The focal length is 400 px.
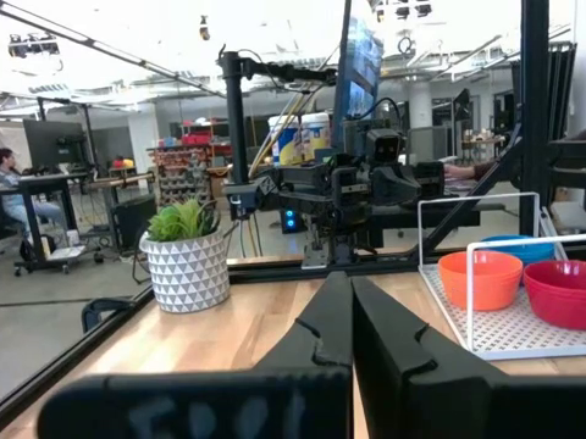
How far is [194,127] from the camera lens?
4265 mm

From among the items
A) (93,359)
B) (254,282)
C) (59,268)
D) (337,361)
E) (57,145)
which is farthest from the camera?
(57,145)

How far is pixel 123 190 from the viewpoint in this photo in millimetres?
4443

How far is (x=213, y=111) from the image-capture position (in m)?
4.258

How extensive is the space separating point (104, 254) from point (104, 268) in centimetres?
44.7

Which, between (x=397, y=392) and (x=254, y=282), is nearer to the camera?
(x=397, y=392)

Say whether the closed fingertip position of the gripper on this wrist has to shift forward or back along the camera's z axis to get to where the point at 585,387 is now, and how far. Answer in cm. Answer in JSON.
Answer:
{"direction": "back", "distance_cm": 7.4}

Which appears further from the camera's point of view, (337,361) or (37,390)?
(37,390)

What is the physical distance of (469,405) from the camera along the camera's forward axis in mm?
40

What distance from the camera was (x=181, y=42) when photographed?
12.658ft

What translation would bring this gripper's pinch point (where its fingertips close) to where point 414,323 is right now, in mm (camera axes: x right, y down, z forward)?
(6, 0, -35)

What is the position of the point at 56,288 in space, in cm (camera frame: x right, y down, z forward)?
(-181.8, 53.4, 314.8)

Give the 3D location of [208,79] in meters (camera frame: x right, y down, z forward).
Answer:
(-0.838, -1.391, 4.002)

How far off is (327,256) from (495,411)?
673 mm

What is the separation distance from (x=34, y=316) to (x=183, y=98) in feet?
8.287

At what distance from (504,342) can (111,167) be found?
4631mm

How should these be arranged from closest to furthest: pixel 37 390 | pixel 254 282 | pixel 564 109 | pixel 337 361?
1. pixel 337 361
2. pixel 37 390
3. pixel 254 282
4. pixel 564 109

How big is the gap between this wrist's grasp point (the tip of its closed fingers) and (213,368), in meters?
0.369

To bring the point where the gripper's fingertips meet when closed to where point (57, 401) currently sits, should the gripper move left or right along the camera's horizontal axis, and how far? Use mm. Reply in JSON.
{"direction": "left", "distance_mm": 39}

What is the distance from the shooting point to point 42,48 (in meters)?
4.064

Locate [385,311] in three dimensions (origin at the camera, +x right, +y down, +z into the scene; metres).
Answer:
(0.019, 0.019, 0.081)

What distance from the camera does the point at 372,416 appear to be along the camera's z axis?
0.080 metres

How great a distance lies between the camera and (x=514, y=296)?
0.478 metres

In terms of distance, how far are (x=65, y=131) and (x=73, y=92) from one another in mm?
430

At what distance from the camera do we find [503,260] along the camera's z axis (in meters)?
0.524

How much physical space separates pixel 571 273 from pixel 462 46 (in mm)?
3703
